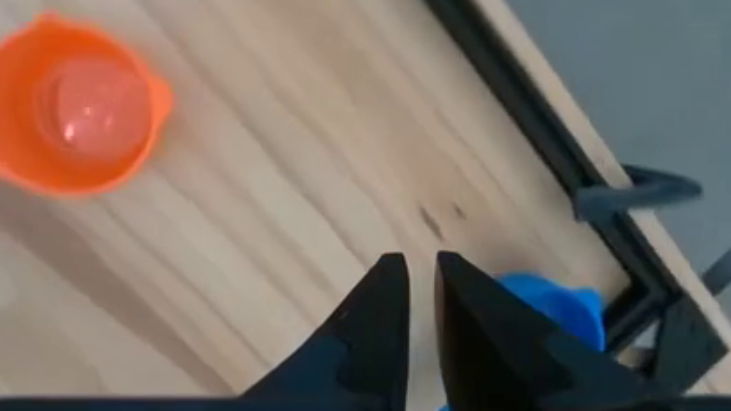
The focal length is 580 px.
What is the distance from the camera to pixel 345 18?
0.348 meters

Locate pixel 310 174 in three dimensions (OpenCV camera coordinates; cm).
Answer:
(-3.4, -2.0, 36.2)

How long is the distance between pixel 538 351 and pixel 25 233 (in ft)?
1.138

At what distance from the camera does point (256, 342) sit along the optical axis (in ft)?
1.230

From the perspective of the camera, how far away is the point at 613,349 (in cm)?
39.7

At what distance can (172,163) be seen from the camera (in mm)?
347

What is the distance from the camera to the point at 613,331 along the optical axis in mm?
401

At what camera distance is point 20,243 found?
0.340 m

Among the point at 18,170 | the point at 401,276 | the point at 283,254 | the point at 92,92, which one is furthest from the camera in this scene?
the point at 283,254

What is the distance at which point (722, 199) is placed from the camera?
4.470 feet

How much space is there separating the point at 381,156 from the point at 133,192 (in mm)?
151

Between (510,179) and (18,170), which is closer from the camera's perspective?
(18,170)

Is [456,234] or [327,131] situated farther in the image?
[456,234]

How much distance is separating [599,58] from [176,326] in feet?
3.783

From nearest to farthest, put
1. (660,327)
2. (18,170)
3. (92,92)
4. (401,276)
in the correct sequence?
1. (401,276)
2. (18,170)
3. (92,92)
4. (660,327)

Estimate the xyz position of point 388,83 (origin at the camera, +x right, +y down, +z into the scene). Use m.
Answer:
(0.014, -0.076, 0.360)

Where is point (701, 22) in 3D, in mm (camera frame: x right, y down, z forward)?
(755, -411, 1276)

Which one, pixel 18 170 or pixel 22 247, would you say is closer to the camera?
pixel 18 170

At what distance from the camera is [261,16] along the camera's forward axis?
0.340 meters

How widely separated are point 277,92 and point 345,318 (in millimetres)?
288

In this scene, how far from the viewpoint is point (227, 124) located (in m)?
0.348

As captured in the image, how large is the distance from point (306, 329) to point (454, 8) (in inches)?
8.74

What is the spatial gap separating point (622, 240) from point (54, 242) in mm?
357
